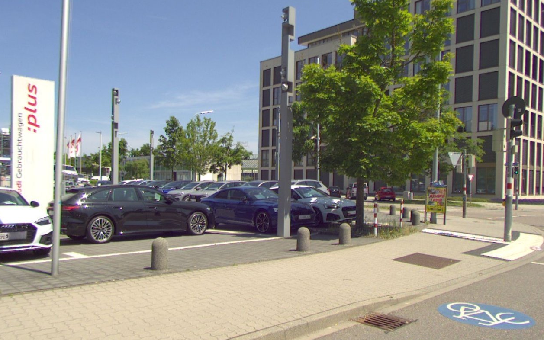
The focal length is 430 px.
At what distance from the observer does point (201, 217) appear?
40.4 feet

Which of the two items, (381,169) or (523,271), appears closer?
(523,271)

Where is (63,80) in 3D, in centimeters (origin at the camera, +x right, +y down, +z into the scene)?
(-303, -126, 606)

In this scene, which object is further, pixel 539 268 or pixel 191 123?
pixel 191 123

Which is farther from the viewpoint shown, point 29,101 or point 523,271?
point 29,101

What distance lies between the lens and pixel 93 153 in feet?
243

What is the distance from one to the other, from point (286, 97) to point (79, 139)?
63.8m

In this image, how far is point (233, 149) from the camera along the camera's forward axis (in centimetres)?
4161

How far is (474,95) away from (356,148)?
47868 millimetres

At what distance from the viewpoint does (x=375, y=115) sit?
1227cm

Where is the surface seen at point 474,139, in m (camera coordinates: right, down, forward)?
(19.11, -2.68, 42.76)

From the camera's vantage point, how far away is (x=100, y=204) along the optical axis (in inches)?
403

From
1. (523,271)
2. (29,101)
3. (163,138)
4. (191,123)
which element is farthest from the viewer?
(163,138)

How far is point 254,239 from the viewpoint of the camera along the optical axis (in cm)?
1061

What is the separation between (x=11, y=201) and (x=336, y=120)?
8.91 metres

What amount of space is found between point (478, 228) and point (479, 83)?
43565mm

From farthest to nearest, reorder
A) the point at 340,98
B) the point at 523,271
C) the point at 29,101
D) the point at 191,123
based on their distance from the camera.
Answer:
1. the point at 191,123
2. the point at 29,101
3. the point at 340,98
4. the point at 523,271

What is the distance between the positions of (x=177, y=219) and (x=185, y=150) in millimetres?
23783

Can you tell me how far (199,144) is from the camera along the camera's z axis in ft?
115

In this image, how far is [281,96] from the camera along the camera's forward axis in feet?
38.1

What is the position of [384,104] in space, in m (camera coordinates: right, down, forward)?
(3.25, -1.82, 12.95)

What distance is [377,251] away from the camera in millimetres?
8823

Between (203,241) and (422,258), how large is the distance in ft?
15.9
